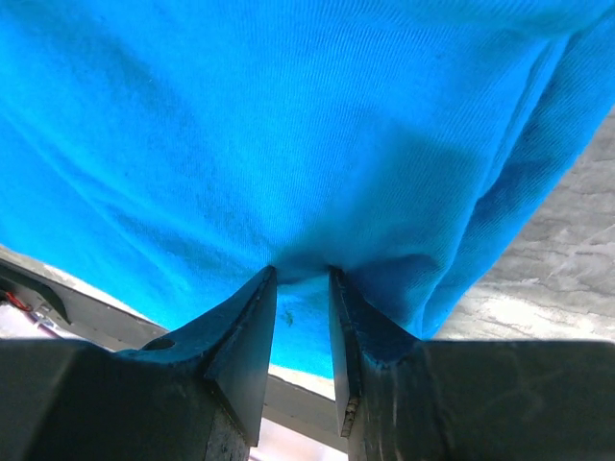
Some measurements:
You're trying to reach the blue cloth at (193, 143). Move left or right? left
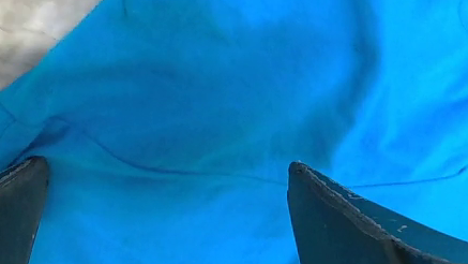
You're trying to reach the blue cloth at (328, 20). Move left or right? right
